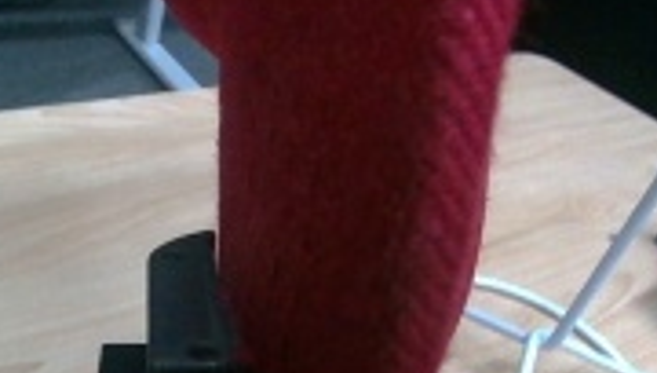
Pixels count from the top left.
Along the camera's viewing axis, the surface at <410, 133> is 64 millimeters out.
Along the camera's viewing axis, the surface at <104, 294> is 350 millimeters out.
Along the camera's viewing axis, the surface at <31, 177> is 407 millimeters out.
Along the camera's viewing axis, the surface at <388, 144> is 64 millimeters out.
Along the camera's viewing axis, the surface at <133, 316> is 343 millimeters out.
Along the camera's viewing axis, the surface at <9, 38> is 1853 millimeters out.
